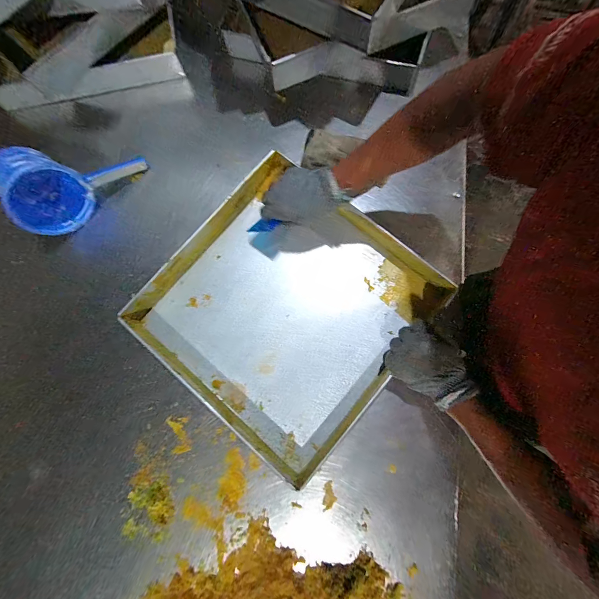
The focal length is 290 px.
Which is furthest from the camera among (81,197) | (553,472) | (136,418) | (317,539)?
(81,197)

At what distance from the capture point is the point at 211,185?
2.265ft

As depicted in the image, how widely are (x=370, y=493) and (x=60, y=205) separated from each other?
0.846 m

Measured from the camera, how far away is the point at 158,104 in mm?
804

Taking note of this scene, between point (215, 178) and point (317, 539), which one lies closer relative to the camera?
point (317, 539)

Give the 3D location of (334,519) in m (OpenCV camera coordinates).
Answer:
(0.064, 0.402, 0.528)

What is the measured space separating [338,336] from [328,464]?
23.8 cm

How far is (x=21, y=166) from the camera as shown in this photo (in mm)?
571

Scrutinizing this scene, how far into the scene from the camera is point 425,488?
0.542 meters

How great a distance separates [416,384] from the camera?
1.597ft

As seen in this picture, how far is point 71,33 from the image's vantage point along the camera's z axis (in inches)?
25.96

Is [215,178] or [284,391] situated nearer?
[284,391]

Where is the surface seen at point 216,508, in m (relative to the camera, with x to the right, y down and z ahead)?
(-0.153, 0.386, 0.538)

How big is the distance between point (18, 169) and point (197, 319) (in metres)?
0.432

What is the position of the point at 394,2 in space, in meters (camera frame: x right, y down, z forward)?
(0.187, -0.582, 0.584)

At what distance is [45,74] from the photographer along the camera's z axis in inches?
27.03

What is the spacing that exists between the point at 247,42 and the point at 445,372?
84.4cm

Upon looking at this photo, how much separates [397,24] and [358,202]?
38.0 centimetres

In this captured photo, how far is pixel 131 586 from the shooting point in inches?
20.71

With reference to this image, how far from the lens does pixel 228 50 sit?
72.9 cm

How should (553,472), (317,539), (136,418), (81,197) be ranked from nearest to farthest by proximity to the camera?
(553,472)
(317,539)
(136,418)
(81,197)

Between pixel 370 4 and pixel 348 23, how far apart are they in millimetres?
74

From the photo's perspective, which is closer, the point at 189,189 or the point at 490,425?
the point at 490,425
